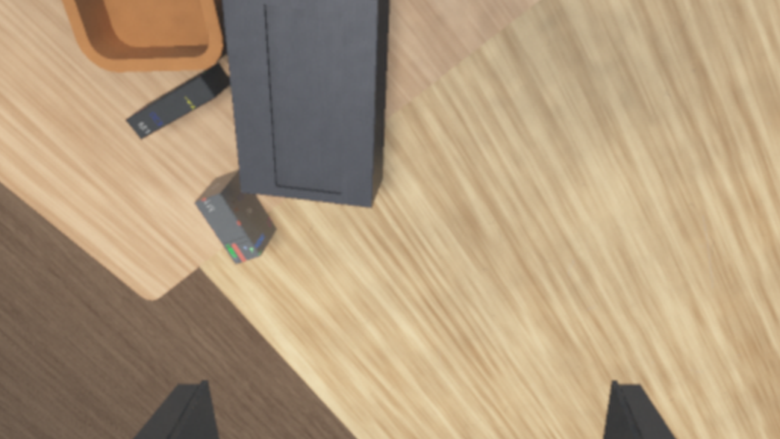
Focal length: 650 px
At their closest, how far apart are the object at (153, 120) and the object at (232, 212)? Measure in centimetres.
~5 cm.
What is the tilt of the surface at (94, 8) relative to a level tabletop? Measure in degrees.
~90°.
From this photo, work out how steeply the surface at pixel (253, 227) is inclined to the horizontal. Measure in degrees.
~89°.
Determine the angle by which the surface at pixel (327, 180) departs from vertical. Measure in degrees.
~90°.
